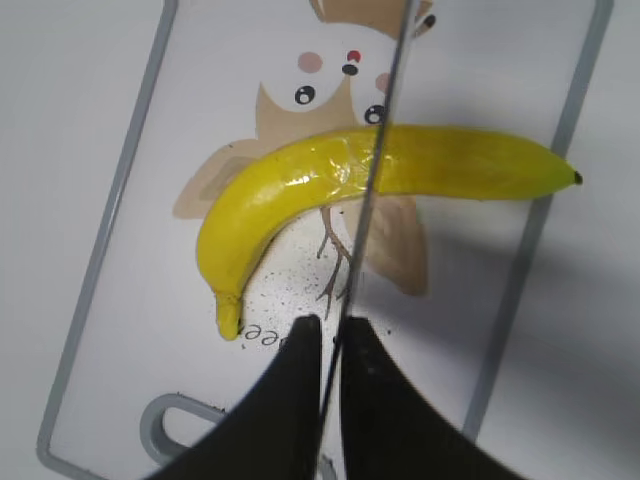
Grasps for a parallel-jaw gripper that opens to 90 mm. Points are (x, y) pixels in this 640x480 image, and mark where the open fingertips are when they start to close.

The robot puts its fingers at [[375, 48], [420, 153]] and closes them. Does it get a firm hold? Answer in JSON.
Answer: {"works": false, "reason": "finger_hits_object"}

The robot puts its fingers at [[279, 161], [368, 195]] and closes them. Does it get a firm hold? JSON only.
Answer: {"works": false, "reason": "too_narrow"}

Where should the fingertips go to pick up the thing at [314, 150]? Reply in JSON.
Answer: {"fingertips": [[322, 121], [369, 223]]}

